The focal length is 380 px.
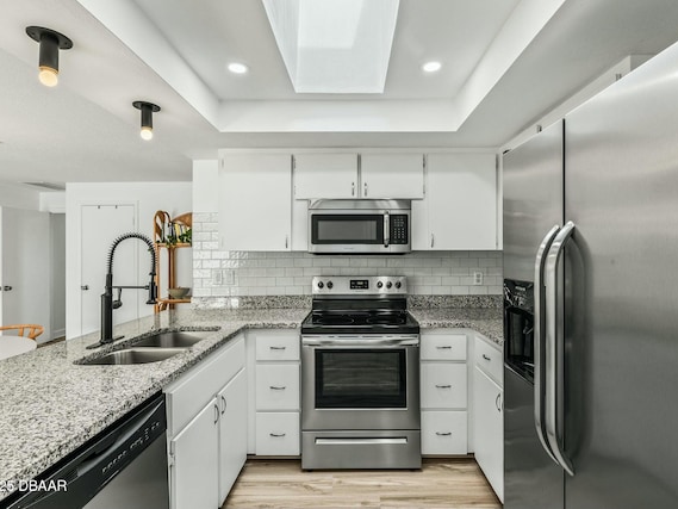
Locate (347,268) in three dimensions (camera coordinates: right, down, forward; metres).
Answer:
(0.07, 0.12, 3.10)

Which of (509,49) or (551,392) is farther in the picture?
(509,49)

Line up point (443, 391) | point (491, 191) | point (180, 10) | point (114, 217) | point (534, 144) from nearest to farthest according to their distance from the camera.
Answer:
point (534, 144) < point (180, 10) < point (443, 391) < point (491, 191) < point (114, 217)

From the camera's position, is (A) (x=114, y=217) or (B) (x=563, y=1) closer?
(B) (x=563, y=1)

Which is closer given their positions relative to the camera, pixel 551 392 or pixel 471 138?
pixel 551 392

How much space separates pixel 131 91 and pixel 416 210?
1.90 meters

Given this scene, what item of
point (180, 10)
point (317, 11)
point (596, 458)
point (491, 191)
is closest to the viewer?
point (596, 458)

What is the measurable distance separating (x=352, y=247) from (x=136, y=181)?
347cm

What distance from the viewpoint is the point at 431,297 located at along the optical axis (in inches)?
122

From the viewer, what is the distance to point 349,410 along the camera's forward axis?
2.39 m

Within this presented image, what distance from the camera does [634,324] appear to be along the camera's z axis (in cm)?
72

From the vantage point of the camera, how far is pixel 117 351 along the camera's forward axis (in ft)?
6.06

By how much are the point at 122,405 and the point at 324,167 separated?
2.08m

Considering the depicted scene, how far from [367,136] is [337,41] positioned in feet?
2.06

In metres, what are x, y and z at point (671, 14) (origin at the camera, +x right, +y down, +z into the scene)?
(1.12, -0.81, 1.25)

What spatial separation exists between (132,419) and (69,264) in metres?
4.63

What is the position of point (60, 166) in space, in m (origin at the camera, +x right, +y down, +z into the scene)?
(-2.88, -0.91, 4.04)

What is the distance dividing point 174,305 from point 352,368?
2526mm

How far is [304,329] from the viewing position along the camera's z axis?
242 cm

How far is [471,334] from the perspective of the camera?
7.86 feet

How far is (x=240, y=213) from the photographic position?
2.84 m

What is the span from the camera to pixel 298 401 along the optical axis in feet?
8.03

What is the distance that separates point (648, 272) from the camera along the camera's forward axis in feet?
2.26
